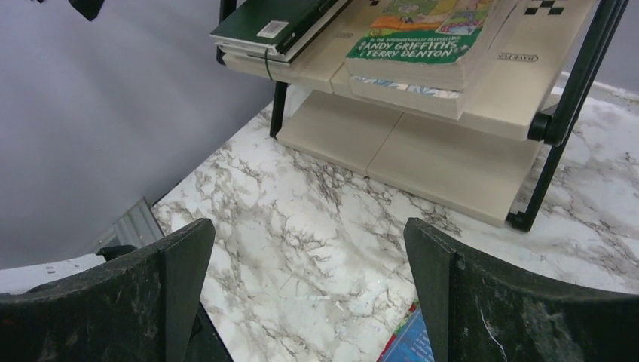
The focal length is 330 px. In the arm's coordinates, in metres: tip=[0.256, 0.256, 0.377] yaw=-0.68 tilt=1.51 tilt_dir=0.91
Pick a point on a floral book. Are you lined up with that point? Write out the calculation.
Floral book: pixel (414, 343)
Going straight down, the gripper lands at: (402, 345)
Error right in the image: about 0.014 m
Error up in the image: about 0.001 m
Image right, in the arm's axes = (cos(yaw), sin(yaw)) = (cos(-0.68), sin(-0.68)) = (0.778, -0.629)
Image up, in the arm's axes = (-sin(yaw), cos(yaw)) = (0.629, 0.778)
Move = error right * image right + error up * image up = 0.014 * (0.778, -0.629) + 0.001 * (0.629, 0.778) = (0.012, -0.008) m
Target = tip + move = (0.256, 0.256) + (0.012, -0.008) = (0.268, 0.248) m
Distance to move = sqrt(0.012^2 + (-0.008)^2) = 0.014 m
Lined up (within 0.02 m)? 0.014 < 0.02, so yes
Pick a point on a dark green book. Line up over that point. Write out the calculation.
Dark green book: pixel (267, 24)
Going straight down, the gripper lands at: (402, 345)
Error right in the image: about -0.086 m
Error up in the image: about 0.345 m
Image right, in the arm's axes = (cos(yaw), sin(yaw)) = (cos(-0.68), sin(-0.68)) = (0.778, -0.629)
Image up, in the arm's axes = (-sin(yaw), cos(yaw)) = (0.629, 0.778)
Move = error right * image right + error up * image up = -0.086 * (0.778, -0.629) + 0.345 * (0.629, 0.778) = (0.150, 0.323) m
Target = tip + move = (0.256, 0.256) + (0.150, 0.323) = (0.406, 0.579) m
Distance to move = sqrt(0.150^2 + 0.323^2) = 0.356 m
Already lined up (within 0.02 m)? 0.356 >= 0.02, so no
